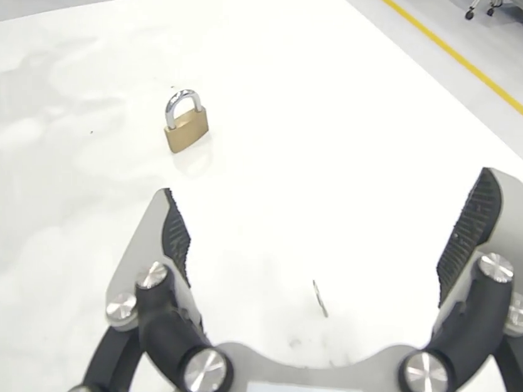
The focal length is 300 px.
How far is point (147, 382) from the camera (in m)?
0.191
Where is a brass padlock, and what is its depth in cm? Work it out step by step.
Pixel: (190, 126)
Edges: (171, 95), (194, 142)
Apparent span = sqrt((194 - 171)^2 + (142 - 95)^2) = 52 px
Real span ≈ 5.1 cm
Distance = focal length * real span / apparent span = 300 * 5.1 / 52 = 29.4 cm
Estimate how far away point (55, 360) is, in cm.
18.8
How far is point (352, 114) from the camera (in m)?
0.378
